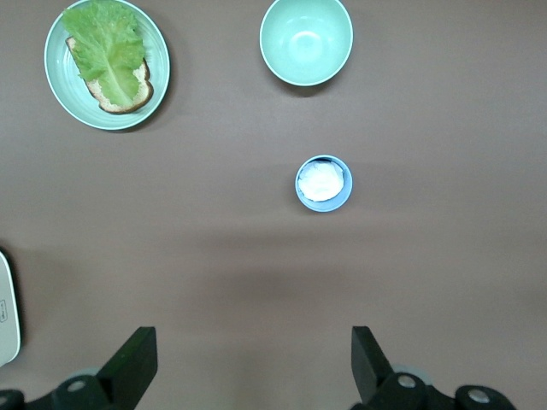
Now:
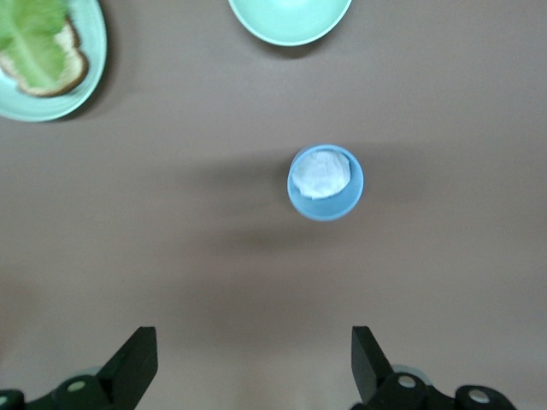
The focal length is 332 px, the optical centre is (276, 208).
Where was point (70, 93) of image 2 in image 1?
[136, 112]
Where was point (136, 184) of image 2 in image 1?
[174, 185]
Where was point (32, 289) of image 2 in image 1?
[75, 270]
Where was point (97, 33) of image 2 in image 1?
[162, 71]
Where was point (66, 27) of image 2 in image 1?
[142, 66]
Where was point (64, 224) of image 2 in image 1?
[112, 214]
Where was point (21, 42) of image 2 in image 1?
[111, 73]
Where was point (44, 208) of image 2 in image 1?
[98, 200]
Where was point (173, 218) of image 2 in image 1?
[201, 214]
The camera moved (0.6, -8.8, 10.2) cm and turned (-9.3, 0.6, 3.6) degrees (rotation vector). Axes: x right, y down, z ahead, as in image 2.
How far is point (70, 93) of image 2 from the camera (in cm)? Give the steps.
In image 1: (136, 112)
Lens distortion: small
Corrected for the turn = (136, 112) rotated by (9.3, -0.6, -3.6) degrees = (115, 60)
Disparity in x = 115 - 70 = 45 px
Pixels from centre = 115 - 276 = -161 px
Depth = (focal length * move right - pixels from centre * move ahead) / disparity = (332 * 0.6 - (-161) * 10.2) / 45 = (199.2 - (-1642.2)) / 45 = 1841.4 / 45 = 40.9 cm
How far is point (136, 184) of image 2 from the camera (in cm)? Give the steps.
In image 1: (174, 185)
Lens distortion: small
Corrected for the turn = (174, 185) rotated by (9.3, -0.6, -3.6) degrees = (165, 136)
Disparity in y = 136 - 184 = -48 px
Pixels from centre = 136 - 208 = -72 px
Depth = (focal length * move down - pixels from centre * move ahead) / disparity = (332 * (-8.8) - (-72) * 10.2) / (-48) = (-2921.6 - (-734.4)) / (-48) = -2187.2 / (-48) = 45.6 cm
